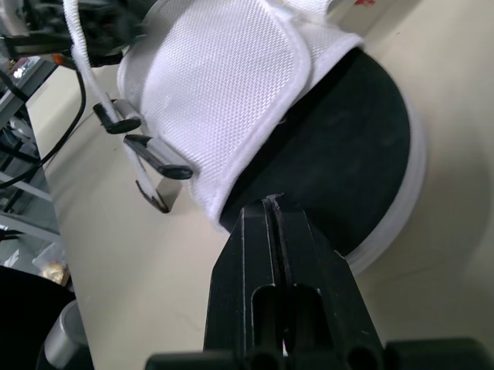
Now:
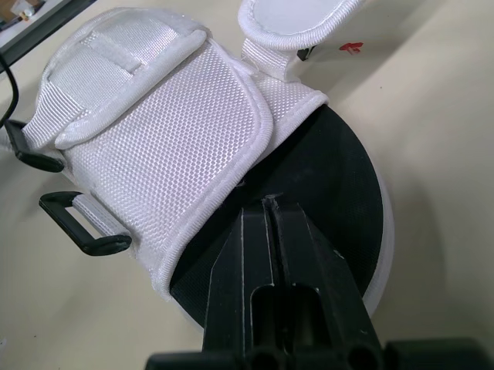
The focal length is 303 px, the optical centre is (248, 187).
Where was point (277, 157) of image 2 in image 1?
[322, 91]
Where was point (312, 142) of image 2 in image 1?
[354, 73]
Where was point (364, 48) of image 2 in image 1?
out of view
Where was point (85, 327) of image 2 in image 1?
[163, 262]
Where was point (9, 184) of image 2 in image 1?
[79, 163]
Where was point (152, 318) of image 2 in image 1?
[222, 245]
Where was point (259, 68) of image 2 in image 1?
[298, 13]
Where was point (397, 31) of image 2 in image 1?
out of view
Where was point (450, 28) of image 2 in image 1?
out of view
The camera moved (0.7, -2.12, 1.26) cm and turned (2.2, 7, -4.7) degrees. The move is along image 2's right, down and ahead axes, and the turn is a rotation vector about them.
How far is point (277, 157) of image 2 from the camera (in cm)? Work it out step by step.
In image 1: (322, 91)
Lens distortion: small
With the camera's turn undone = (322, 91) rotated by (-2.2, -7, 4.7) degrees = (290, 110)
Disparity in y = 110 − 157 = -47 px
Pixels from centre = 110 − 187 = -77 px
Depth = (focal length × move down − pixels from centre × move ahead) / disparity = (303 × (-2.12) − (-77) × 1.26) / (-47) = (-642.36 − (-97.02)) / (-47) = -545.34 / (-47) = 11.6 cm
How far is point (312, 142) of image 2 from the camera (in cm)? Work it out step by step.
In image 1: (354, 73)
Lens distortion: small
With the camera's turn undone = (354, 73) rotated by (-2.2, -7, 4.7) degrees = (321, 97)
Disparity in y = 97 − 142 = -45 px
Pixels from centre = 97 − 187 = -90 px
Depth = (focal length × move down − pixels from centre × move ahead) / disparity = (303 × (-2.12) − (-90) × 1.26) / (-45) = (-642.36 − (-113.4)) / (-45) = -528.96 / (-45) = 11.8 cm
